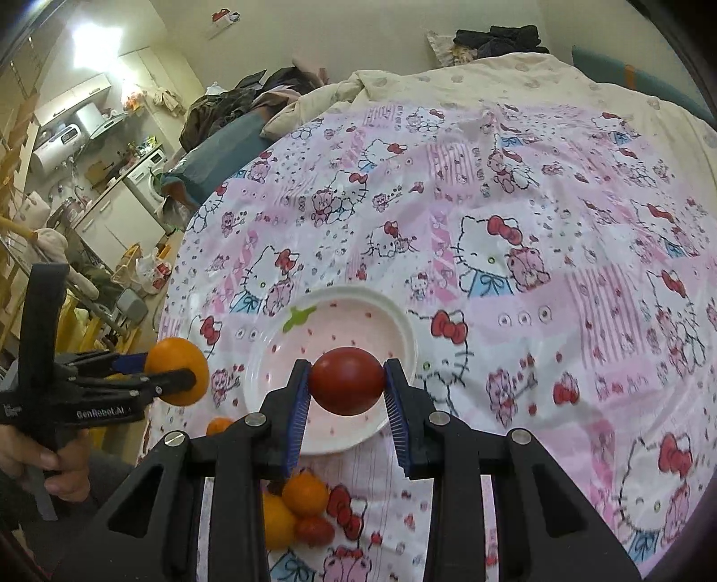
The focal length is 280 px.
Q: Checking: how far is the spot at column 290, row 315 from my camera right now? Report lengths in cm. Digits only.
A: 34.4
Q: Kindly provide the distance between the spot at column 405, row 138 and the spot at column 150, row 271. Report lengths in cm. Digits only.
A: 188.4
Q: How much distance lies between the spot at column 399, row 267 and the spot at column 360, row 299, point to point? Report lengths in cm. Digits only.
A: 6.7
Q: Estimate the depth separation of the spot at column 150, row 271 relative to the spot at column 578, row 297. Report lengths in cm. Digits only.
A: 140.8
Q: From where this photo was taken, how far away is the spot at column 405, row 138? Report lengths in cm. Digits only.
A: 53.7
